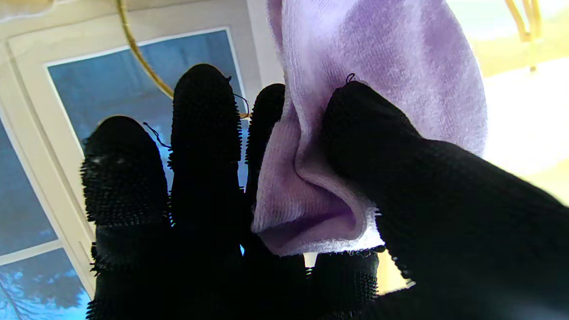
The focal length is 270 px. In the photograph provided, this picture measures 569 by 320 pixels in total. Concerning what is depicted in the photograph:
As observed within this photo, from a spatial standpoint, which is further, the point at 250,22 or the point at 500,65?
the point at 500,65

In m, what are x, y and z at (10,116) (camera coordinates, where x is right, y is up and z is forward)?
(-0.306, 0.049, 0.281)

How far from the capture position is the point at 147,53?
307mm

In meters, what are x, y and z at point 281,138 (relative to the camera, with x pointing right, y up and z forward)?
(-0.001, 0.007, 0.091)

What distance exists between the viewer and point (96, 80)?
11.84 inches

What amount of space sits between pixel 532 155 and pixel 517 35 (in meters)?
0.21

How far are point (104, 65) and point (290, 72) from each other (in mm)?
308

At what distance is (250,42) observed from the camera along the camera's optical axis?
0.33 metres

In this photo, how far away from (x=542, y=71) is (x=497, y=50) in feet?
0.30

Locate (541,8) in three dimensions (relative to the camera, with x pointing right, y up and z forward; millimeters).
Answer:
(387, 229, 425)

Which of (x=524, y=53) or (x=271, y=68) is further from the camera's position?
(x=524, y=53)

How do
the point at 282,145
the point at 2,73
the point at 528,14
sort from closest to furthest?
the point at 282,145, the point at 2,73, the point at 528,14

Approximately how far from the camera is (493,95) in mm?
439

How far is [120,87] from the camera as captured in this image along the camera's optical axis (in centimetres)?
30.8

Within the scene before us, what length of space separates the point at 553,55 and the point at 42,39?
70.8 centimetres

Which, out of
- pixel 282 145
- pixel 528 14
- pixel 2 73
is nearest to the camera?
pixel 282 145

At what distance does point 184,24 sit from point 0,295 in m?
0.41

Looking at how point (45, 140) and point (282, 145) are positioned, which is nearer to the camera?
point (282, 145)

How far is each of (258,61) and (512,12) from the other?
39.1 cm

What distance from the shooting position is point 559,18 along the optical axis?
1.424ft

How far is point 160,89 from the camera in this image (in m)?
0.32

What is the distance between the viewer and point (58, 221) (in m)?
0.32

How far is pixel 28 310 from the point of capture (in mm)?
327
